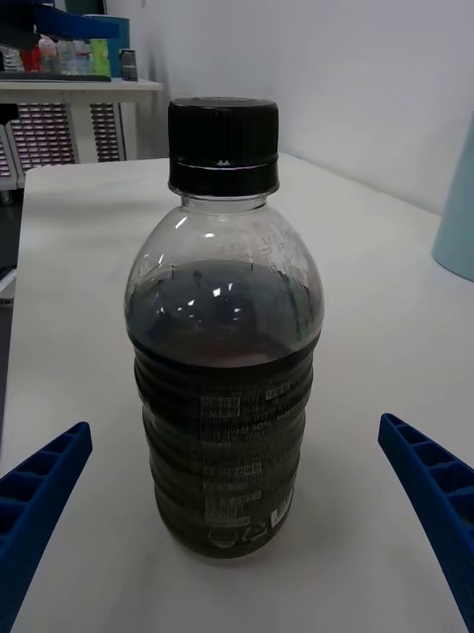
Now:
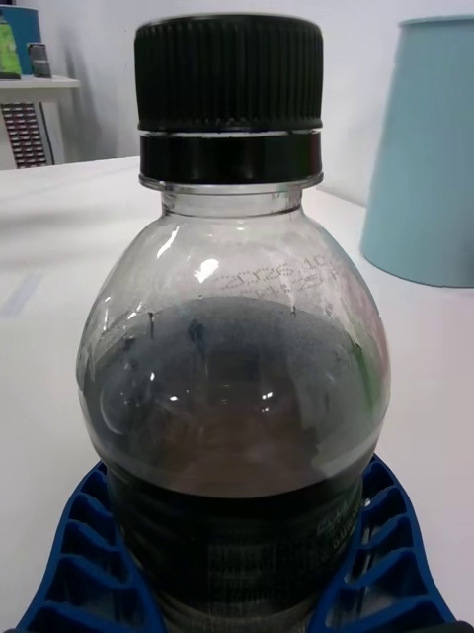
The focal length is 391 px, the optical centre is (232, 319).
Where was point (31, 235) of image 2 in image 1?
[124, 219]
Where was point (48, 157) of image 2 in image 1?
[121, 155]
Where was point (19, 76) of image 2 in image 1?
[109, 79]
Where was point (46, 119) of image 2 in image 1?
[123, 118]
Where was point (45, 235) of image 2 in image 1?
[137, 220]
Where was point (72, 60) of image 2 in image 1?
[155, 66]
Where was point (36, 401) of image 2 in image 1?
hidden
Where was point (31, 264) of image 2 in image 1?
[127, 243]
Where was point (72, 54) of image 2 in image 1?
[156, 60]
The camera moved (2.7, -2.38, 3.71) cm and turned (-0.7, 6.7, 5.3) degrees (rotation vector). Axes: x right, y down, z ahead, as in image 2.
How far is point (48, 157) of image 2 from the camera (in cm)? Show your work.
In image 1: (121, 155)
Lens distortion: small
With the camera's turn undone = (121, 155) rotated by (0.7, -6.7, -5.3) degrees = (53, 156)
Parallax in x = 53 − 48 = 5 px, too small to triangulate
Depth by eye ≈ 262.5 cm
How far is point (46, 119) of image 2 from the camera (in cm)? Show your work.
In image 1: (123, 118)
Lens distortion: small
With the camera's turn undone = (123, 118) rotated by (0.7, -6.7, -5.3) degrees = (51, 117)
Parallax in x = 51 − 46 = 5 px, too small to triangulate
Depth by eye ≈ 249.8 cm
